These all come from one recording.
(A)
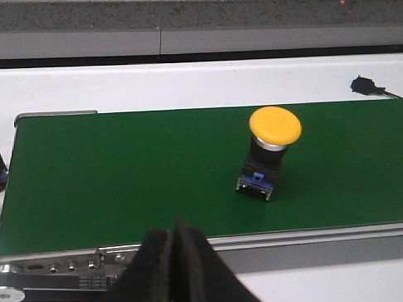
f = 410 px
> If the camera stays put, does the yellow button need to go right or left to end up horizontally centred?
left
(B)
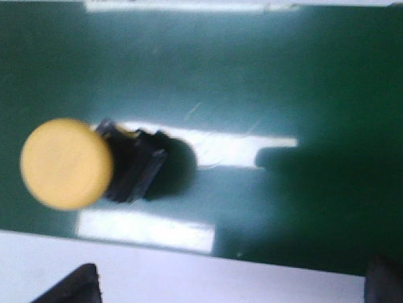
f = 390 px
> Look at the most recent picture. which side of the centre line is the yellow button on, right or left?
left
